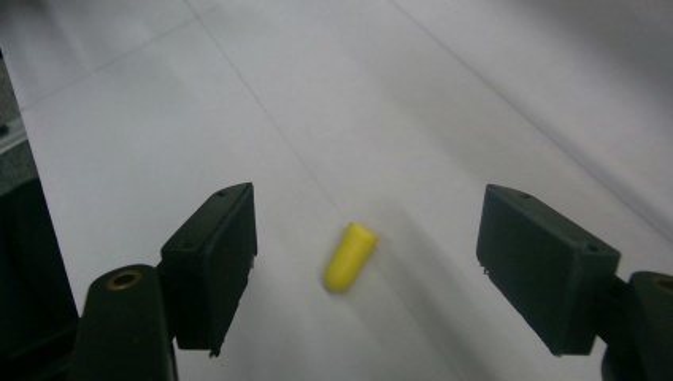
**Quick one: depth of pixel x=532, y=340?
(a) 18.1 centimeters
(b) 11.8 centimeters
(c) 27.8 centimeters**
(b) 11.8 centimeters

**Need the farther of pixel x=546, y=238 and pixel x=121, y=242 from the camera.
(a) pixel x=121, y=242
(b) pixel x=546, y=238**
(a) pixel x=121, y=242

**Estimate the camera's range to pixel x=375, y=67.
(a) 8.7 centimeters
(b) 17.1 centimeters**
(b) 17.1 centimeters

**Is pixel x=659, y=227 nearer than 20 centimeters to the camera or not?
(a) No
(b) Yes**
(b) Yes

